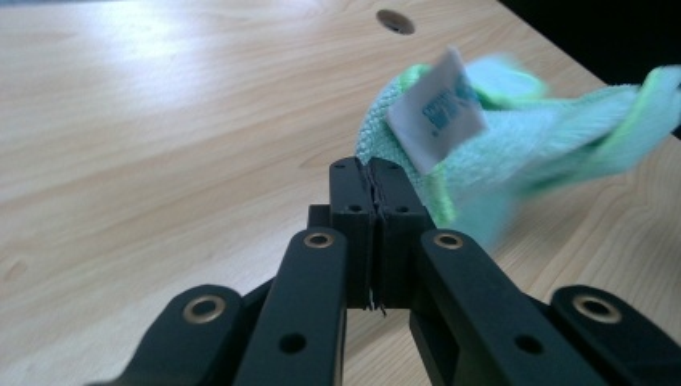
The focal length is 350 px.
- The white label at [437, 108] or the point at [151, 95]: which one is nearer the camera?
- the white label at [437, 108]
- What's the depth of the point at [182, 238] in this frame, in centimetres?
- about 18.9 centimetres
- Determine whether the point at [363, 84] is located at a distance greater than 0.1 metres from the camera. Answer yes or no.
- yes
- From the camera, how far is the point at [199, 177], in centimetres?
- about 21.3 centimetres
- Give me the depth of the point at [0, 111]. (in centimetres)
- about 20.2 centimetres
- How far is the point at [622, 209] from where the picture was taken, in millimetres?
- about 320 millimetres
